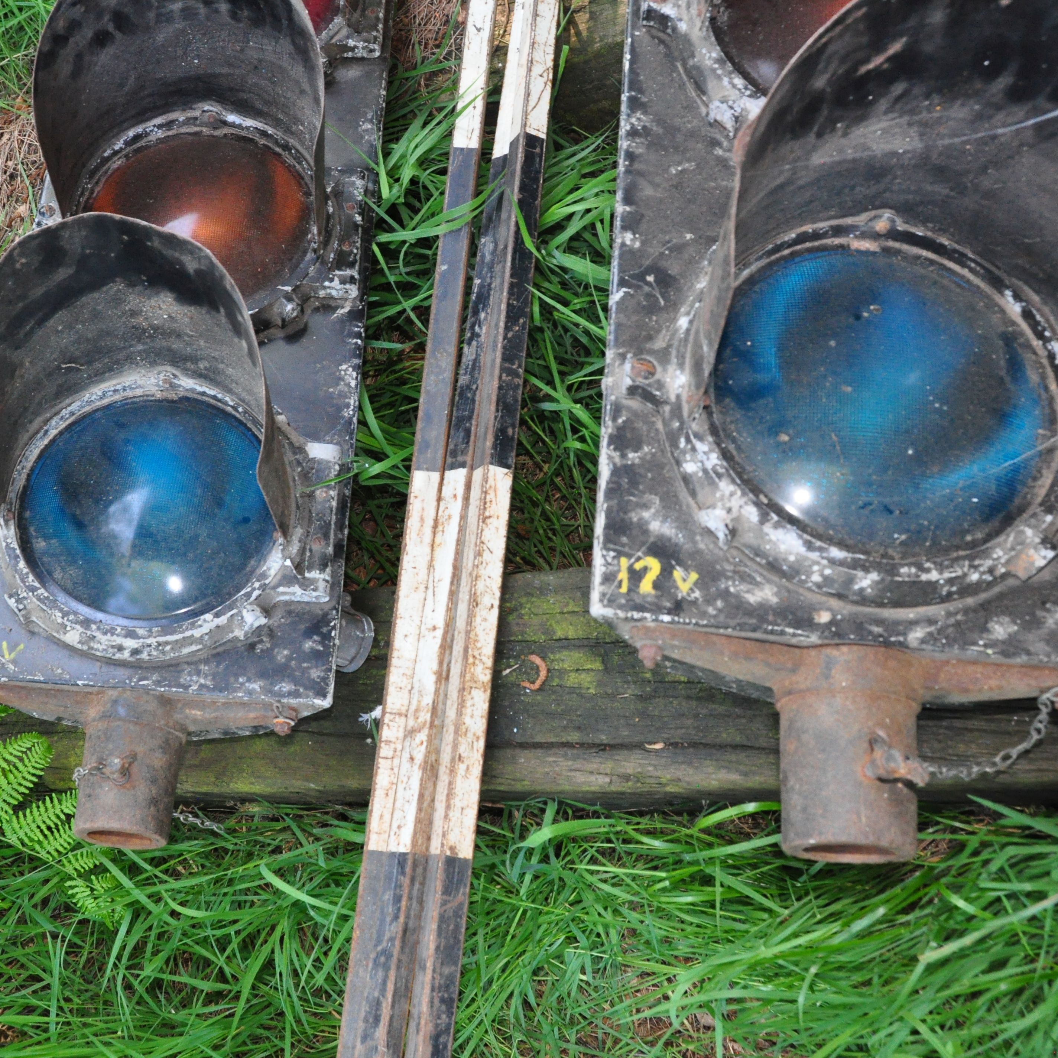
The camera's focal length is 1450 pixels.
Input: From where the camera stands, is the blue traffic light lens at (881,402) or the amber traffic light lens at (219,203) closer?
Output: the blue traffic light lens
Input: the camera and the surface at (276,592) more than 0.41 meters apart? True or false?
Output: true
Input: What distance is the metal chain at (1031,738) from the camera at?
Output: about 0.932 meters
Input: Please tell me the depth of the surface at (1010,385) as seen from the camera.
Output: about 0.941 meters
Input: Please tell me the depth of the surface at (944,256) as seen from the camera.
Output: about 0.981 meters
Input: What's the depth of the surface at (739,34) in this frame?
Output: about 1.073 meters
